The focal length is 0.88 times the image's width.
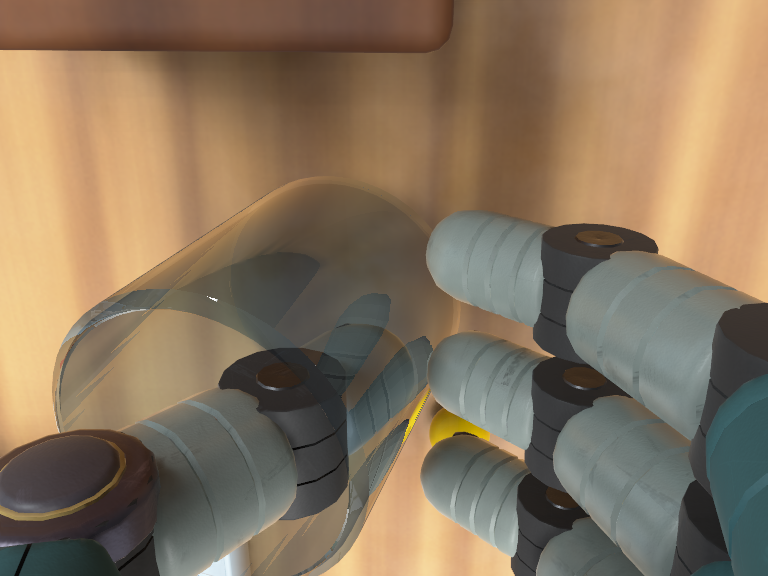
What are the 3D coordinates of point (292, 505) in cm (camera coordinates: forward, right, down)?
(16.2, -2.2, 5.2)

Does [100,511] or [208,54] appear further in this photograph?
[208,54]

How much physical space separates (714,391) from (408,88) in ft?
0.495

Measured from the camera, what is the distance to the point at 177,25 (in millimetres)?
149

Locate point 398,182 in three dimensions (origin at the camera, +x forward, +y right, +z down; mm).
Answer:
(241, 5, -37)

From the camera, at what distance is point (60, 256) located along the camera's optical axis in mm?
261

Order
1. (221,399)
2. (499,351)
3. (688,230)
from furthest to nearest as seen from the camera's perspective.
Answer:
(688,230) → (499,351) → (221,399)

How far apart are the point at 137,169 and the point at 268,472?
143 mm

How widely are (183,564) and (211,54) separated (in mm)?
164

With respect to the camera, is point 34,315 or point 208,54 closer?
point 208,54

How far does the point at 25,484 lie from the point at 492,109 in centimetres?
17.6

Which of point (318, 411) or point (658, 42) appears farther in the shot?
point (658, 42)

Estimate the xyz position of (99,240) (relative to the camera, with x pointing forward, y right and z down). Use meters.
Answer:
(0.257, -0.108, -0.018)

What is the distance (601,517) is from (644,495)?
0.047 feet

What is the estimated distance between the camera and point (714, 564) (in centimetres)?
11.7

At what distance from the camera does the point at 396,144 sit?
0.775ft

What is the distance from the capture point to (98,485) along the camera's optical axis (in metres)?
0.123

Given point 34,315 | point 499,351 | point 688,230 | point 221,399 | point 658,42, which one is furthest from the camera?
point 34,315

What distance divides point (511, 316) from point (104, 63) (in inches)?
6.47

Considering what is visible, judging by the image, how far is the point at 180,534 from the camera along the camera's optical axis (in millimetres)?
133

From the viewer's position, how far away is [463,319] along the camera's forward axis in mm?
261

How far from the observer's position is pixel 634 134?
0.230m

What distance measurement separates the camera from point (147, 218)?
252mm
